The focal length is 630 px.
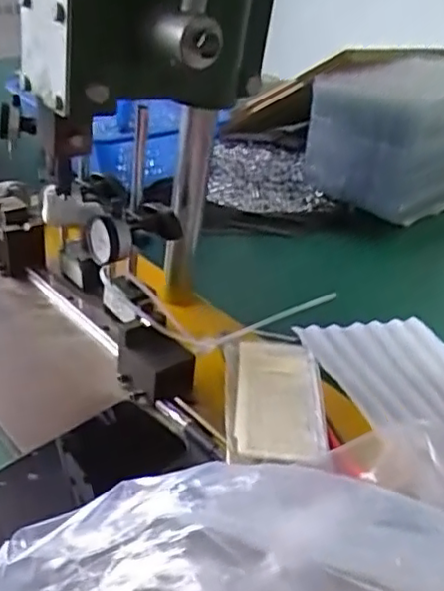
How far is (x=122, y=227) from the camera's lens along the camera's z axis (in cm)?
49.0

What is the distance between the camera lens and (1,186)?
74.9cm

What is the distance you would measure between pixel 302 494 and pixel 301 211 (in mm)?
573

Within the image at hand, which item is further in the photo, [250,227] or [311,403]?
[250,227]

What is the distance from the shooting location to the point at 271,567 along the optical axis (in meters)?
0.357

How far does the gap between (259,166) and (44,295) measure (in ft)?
1.437

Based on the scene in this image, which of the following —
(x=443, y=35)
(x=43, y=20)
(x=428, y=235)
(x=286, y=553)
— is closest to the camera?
(x=286, y=553)

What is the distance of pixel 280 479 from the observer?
0.361 m

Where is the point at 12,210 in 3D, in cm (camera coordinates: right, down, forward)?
(-21.2, -8.5, 64.4)

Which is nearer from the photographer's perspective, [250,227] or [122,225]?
[122,225]

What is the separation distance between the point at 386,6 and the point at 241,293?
18.72 inches

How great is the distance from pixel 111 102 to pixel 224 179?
476 mm

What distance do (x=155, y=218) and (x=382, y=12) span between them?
63.5 centimetres

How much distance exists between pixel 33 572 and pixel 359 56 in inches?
30.35

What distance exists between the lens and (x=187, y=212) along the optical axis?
595 millimetres

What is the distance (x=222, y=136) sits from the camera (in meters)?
1.030

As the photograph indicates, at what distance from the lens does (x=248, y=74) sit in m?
0.525

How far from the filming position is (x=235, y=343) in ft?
1.742

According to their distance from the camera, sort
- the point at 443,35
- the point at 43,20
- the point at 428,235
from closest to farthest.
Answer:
the point at 43,20, the point at 428,235, the point at 443,35

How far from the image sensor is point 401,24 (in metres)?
1.018

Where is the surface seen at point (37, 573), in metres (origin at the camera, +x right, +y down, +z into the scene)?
(-0.105, 0.159, 0.346)

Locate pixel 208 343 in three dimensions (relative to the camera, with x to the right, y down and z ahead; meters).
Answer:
(-0.012, 0.042, 0.536)

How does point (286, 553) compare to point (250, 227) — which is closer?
point (286, 553)
